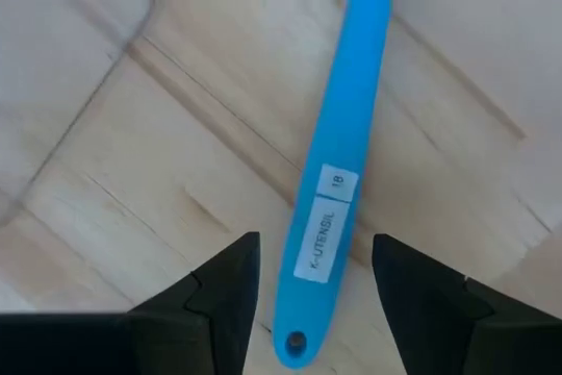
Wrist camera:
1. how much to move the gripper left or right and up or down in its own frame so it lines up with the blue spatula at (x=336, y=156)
right: 0.2 inches, up: 1.0 inches
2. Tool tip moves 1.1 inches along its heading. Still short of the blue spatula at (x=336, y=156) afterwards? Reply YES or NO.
NO
